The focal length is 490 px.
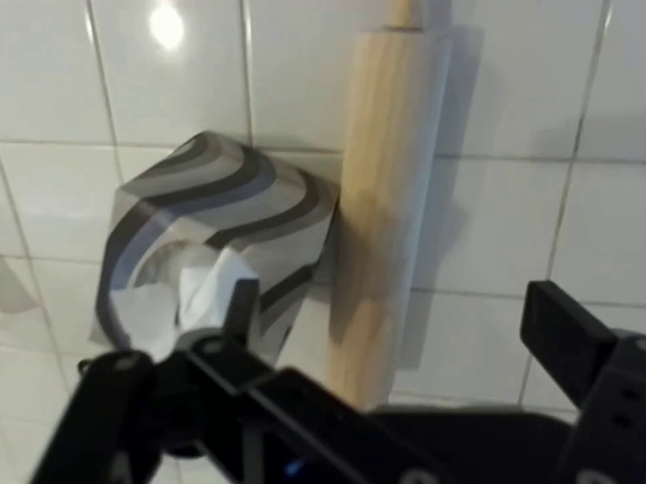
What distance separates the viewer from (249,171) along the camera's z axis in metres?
0.325

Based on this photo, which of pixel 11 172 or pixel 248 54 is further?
pixel 11 172

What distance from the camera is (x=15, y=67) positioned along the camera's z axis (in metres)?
0.367

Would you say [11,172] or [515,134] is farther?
[11,172]

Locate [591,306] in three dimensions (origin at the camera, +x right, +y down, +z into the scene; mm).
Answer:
(206, 49, 388)

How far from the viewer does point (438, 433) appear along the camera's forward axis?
0.091 meters

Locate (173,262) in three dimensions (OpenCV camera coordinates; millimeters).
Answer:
(-79, 11, 257)

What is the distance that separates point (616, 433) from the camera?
8.2cm

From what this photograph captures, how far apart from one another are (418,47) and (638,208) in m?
0.199

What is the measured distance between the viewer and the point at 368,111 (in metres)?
0.292

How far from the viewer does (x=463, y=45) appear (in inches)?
12.56

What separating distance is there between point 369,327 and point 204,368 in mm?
256

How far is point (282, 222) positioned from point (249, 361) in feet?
0.594

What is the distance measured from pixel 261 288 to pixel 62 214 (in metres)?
0.271

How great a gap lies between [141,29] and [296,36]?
0.111 metres

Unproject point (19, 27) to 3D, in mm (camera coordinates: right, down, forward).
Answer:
(-222, -157, 353)

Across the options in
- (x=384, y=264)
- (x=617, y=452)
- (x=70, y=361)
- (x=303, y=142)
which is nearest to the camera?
(x=617, y=452)

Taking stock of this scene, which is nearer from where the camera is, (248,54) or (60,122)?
(248,54)

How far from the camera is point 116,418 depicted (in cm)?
8.9

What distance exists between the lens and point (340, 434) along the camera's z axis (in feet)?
0.265

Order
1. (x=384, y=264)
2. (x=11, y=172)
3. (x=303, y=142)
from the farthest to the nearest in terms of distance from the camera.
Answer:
(x=11, y=172) > (x=303, y=142) > (x=384, y=264)

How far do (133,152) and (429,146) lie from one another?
22.8 centimetres

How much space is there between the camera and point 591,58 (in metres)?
0.313
